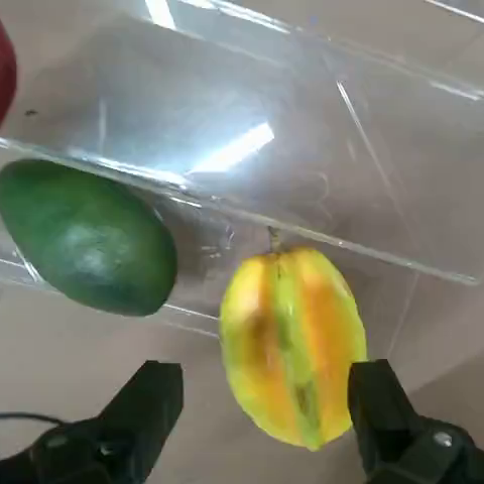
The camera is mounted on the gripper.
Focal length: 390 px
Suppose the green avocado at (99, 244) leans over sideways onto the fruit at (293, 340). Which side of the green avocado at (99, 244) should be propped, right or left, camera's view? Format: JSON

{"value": "right"}

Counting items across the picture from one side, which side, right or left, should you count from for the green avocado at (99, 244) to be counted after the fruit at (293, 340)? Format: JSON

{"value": "right"}

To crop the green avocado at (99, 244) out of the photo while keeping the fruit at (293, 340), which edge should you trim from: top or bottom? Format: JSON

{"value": "top"}

